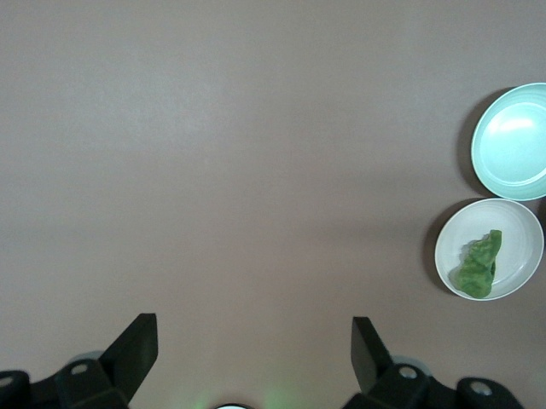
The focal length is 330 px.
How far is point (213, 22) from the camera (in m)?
0.545
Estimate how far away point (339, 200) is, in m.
0.607
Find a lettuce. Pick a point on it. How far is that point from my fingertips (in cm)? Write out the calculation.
Where the fingertips would meet: pixel (254, 333), depth ≈ 16.4 cm
Lettuce: pixel (479, 265), depth ≈ 59.8 cm
Ahead = object depth - fingertip depth = 59.8 - 16.4 = 43.4 cm
Right of the fingertips ≈ 38.3 cm
Down from the fingertips ≈ 4.2 cm
Distance = √(ahead² + right² + down²) = √(43.4² + 38.3² + 4.2²) = 58.0 cm
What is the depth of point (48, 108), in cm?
57.2
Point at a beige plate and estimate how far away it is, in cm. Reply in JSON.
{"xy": [522, 224], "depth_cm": 60.0}
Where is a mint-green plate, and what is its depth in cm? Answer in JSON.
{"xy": [512, 141], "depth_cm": 57.5}
